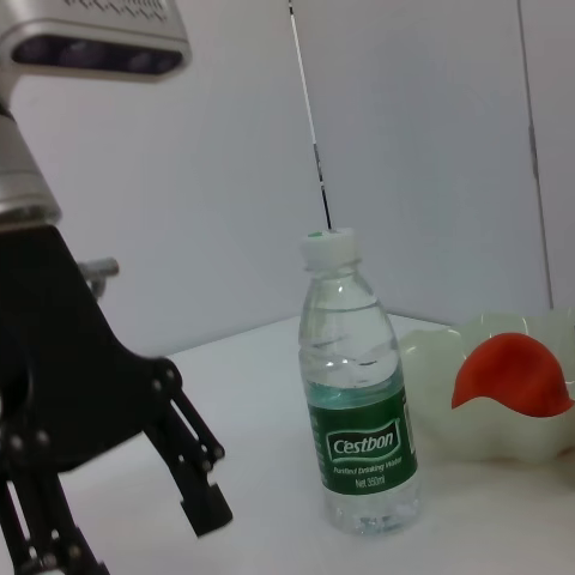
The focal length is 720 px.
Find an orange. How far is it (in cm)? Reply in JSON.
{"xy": [509, 375], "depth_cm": 50.0}
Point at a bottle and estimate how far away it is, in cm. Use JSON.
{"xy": [356, 406], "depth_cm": 40.6}
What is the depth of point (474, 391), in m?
0.49
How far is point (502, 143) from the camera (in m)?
0.70
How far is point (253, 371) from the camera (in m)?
0.79
